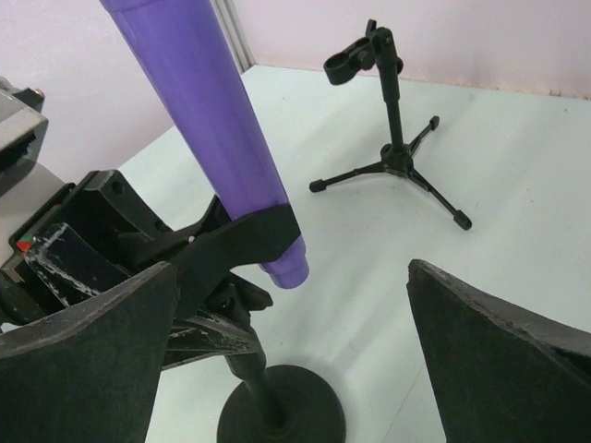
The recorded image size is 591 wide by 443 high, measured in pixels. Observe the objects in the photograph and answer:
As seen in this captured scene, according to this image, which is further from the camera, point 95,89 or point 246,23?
point 246,23

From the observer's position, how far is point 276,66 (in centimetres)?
92.6

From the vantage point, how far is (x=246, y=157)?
0.18 metres

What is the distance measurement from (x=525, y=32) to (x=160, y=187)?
23.69 inches

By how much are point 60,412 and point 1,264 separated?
0.14 m

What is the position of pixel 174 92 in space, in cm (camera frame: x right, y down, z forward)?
(-4.6, -4.9, 15.1)

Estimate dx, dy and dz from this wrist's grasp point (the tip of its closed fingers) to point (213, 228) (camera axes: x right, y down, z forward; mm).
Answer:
(-41, -14, 58)

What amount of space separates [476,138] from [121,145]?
2.227ft

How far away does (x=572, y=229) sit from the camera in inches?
15.73

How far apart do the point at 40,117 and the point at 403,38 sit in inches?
25.21

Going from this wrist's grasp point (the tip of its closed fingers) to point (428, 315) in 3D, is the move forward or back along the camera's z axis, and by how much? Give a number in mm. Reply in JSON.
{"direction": "back", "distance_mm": 22}

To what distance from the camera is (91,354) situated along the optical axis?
0.282 feet

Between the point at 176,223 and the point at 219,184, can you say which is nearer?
the point at 219,184

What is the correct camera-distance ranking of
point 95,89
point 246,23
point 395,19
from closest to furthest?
point 395,19
point 95,89
point 246,23

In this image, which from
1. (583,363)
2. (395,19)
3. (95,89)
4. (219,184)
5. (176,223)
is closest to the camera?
(583,363)

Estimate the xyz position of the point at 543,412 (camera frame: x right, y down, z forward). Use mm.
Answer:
(44, 34, 70)

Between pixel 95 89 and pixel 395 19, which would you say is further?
pixel 95 89

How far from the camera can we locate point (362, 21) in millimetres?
700

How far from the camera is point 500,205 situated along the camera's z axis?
0.45 metres

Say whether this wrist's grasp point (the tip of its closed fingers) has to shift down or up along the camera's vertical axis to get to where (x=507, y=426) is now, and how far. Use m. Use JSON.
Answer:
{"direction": "down", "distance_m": 0.025}

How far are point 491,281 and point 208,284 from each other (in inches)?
11.83

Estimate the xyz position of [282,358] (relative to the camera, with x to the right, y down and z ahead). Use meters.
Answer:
(-0.013, 0.136, 0.393)

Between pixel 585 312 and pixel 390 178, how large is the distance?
0.26 m

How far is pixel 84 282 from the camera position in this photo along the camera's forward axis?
0.18 m

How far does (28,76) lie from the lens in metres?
0.67

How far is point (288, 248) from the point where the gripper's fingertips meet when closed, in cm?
6.4

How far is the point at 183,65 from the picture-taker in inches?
5.67
